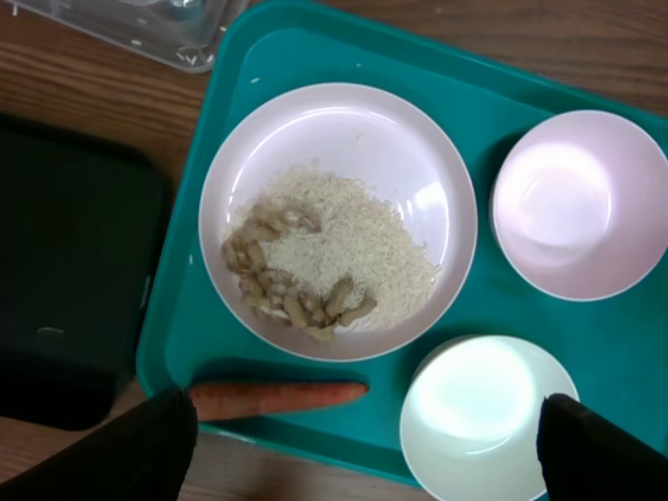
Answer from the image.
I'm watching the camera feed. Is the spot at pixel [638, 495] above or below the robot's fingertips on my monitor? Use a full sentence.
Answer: In the picture, the spot at pixel [638, 495] is below the robot's fingertips.
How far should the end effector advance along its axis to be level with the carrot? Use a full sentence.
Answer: Looking down the gripper's axis, the fingertips are behind the carrot by 15.5 cm.
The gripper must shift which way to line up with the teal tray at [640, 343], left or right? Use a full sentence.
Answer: In this image, the teal tray sits on the gripper's right.
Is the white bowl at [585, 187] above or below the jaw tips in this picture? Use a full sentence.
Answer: In the picture, the white bowl at [585, 187] is above the jaw tips.
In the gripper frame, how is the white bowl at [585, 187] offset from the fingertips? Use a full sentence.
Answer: The hand-frame displacement from the fingertips to the white bowl at [585, 187] is 15.5 cm right, 2.8 cm down and 24.0 cm forward.
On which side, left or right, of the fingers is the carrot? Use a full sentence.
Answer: Relative to my fingers, the carrot is on my left.
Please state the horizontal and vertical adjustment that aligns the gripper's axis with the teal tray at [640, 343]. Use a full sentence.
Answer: In the end effector's frame, pointing the fingers straight at the teal tray at [640, 343] calls for a shift of 20.6 cm right and 13.9 cm down.
